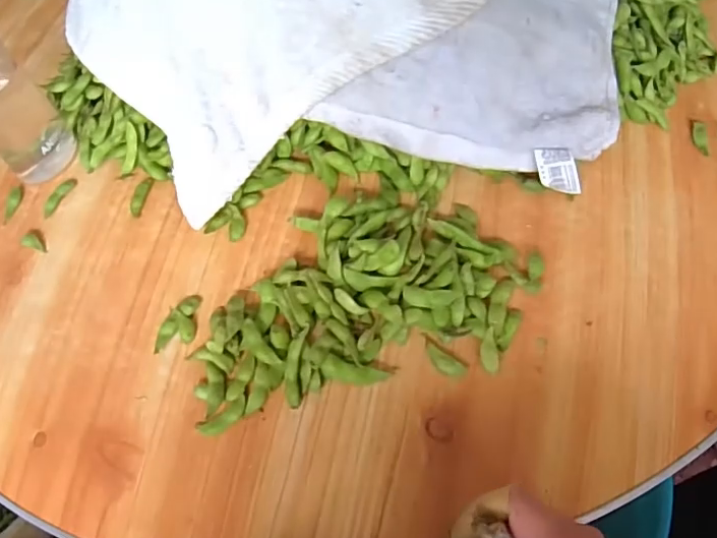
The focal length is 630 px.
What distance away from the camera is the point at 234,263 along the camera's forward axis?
0.47 meters

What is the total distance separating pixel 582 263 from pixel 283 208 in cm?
23.1

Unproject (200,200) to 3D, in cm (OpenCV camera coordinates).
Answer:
(-12.3, -5.5, 48.1)

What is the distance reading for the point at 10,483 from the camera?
1.333 ft

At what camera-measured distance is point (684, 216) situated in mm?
438

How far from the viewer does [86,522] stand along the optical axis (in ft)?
1.25

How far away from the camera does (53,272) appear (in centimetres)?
49.9

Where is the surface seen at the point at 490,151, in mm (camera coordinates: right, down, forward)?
(97, -87, 450)

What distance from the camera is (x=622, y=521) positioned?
0.50 metres

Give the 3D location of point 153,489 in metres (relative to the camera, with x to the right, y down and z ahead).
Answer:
(-0.139, 0.148, 0.390)

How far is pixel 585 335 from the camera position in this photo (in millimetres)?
403

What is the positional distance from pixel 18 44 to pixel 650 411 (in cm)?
83.6

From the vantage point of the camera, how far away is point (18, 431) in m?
0.43

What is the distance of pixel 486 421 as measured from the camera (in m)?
0.38
